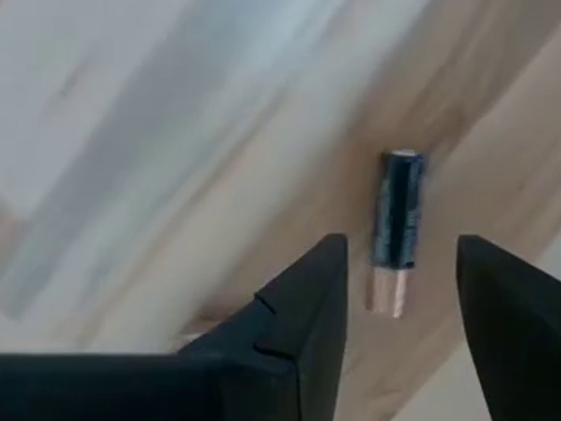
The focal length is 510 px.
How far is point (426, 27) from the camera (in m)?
0.148
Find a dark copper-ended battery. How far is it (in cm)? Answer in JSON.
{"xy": [399, 197], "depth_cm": 15.0}
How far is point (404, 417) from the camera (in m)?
0.169
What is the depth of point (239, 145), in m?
0.153
